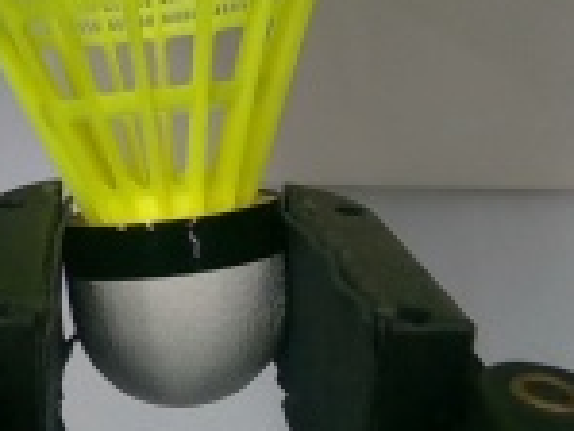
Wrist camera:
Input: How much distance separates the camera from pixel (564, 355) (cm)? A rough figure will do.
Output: That's 31 cm.
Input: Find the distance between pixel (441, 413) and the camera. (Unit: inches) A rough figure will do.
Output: That's 3 in.
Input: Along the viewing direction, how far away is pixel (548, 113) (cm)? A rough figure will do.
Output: Somewhere near 26 cm.
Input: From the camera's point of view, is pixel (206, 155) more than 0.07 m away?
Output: yes
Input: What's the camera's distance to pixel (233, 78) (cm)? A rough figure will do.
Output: That's 9 cm.
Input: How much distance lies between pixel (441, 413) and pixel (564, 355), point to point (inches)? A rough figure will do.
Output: About 10 in.
